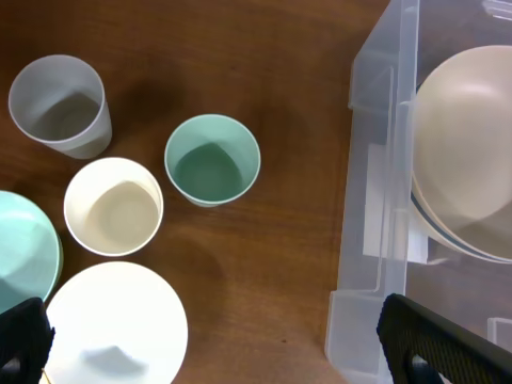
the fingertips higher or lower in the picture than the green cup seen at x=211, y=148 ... Lower.
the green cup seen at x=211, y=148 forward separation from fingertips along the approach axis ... 27 centimeters.
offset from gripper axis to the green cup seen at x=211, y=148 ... 1 centimeter left and 4 centimeters down.
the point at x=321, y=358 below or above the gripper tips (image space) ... Below.
